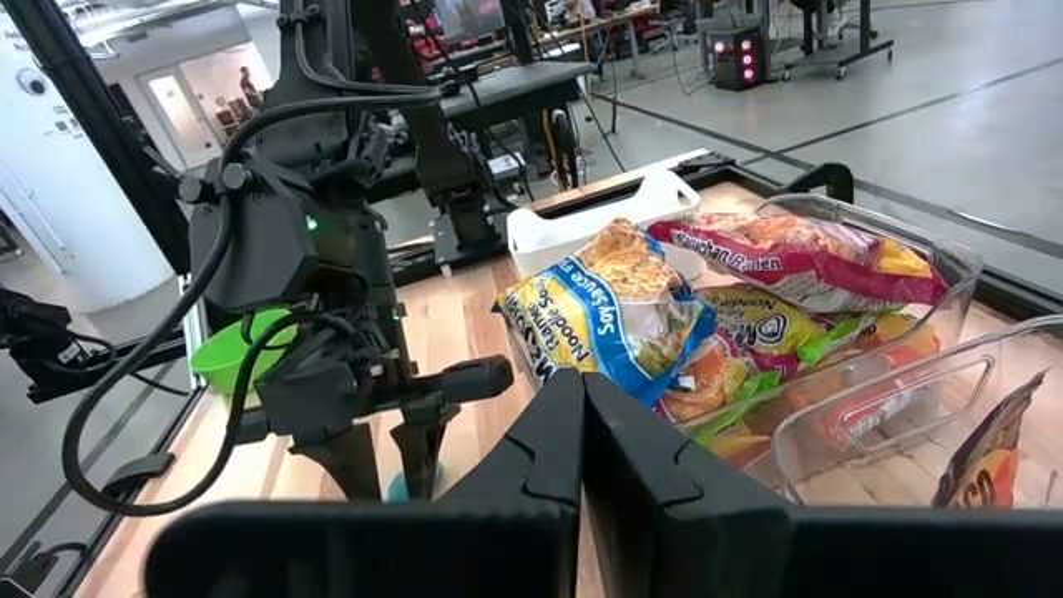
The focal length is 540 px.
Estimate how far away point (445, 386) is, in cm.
31.6
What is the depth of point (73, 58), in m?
0.590
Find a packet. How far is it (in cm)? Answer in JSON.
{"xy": [607, 316], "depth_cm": 28.8}
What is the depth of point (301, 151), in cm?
28.7
